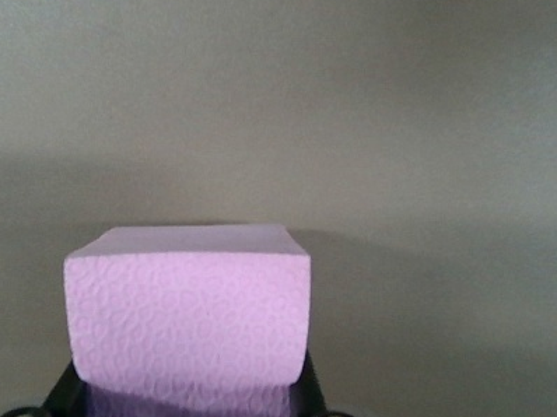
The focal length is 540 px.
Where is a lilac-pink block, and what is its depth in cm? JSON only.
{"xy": [185, 314], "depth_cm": 12.7}
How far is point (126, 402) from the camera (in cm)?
12.8
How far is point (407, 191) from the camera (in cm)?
21.8
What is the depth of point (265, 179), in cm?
21.7
